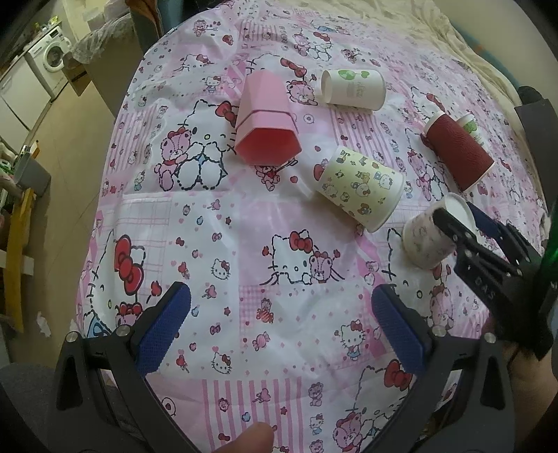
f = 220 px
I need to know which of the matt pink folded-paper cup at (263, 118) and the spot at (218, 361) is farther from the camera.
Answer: matt pink folded-paper cup at (263, 118)
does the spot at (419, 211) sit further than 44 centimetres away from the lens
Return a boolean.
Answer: false
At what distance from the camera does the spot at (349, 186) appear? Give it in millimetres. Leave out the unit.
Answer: 179
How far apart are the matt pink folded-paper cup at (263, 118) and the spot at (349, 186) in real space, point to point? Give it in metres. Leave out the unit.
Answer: 0.100
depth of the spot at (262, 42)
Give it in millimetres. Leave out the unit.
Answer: 319
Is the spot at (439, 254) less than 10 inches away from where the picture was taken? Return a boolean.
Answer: true
